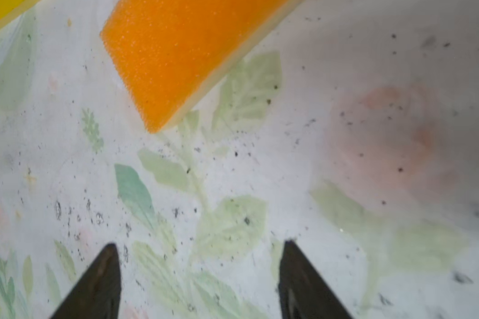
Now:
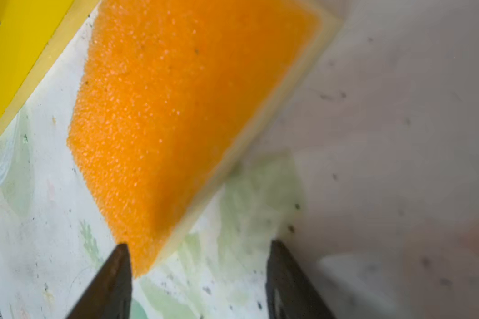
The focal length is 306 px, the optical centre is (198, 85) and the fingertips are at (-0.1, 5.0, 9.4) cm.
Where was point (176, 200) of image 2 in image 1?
[199, 73]
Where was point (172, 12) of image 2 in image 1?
out of view
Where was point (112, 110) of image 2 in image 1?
[155, 9]
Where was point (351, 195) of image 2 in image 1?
[310, 79]
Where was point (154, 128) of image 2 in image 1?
[191, 24]
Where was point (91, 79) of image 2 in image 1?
out of view
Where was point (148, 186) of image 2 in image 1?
[177, 65]
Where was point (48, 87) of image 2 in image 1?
out of view
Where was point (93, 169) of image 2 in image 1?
[125, 55]
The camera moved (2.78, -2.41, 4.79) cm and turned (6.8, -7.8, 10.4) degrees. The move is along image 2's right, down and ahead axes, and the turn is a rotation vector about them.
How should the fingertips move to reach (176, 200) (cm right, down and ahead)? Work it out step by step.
Same point in image 1: (199, 73)
Lens distortion: small, but non-square pixels can throw off triangulation
Depth by eye ≈ 9.9 cm
Right of the camera ≈ -0.7 cm
Down from the camera ≈ 3.5 cm
Offset = (right, down, depth) - fingertips = (-0.7, 3.5, 9.9) - (-0.1, 5.0, 9.4) = (-0.6, -1.5, 0.5) cm
If I closed now, would that point be between the fingertips? maybe
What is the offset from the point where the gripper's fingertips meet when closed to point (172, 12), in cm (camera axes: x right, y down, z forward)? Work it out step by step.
Same point in image 1: out of view, so can't triangulate
Depth by eye ≈ 8.8 cm
Right of the camera = (x - centre x) × depth / focal length = (172 - 198) × 8.8 / 306 = -0.7 cm
Down from the camera = (y - centre y) × depth / focal length = (12 - 85) × 8.8 / 306 = -2.1 cm
Offset = (right, down, depth) - fingertips = (-0.7, -2.1, 8.8) - (-0.1, 5.0, 9.4) = (-0.6, -7.1, -0.6) cm
If I closed now, would that point be between the fingertips? no
